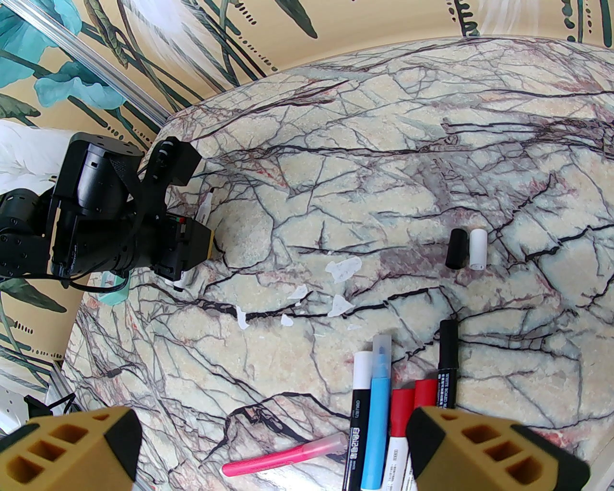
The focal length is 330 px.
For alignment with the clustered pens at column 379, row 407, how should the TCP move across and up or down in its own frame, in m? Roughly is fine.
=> The sideways and vertical offset from the gripper's axis to the clustered pens at column 379, row 407 is 0.07 m right and 0.12 m down.
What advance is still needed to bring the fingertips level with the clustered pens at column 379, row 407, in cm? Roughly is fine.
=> About 7 cm along the axis.
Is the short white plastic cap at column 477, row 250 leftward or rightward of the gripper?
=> For the short white plastic cap at column 477, row 250, it's right.
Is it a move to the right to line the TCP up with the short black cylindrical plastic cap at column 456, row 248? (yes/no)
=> yes
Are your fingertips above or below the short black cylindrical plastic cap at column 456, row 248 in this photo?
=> In the photo, the fingertips are below the short black cylindrical plastic cap at column 456, row 248.
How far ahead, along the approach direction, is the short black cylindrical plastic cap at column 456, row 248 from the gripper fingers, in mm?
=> I'd say 146 mm.
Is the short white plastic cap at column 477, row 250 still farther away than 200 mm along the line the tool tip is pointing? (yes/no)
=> no
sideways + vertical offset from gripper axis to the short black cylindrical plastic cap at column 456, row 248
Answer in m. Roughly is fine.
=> To center the short black cylindrical plastic cap at column 456, row 248 on the tool axis, the gripper moves 0.14 m right and 0.02 m down.
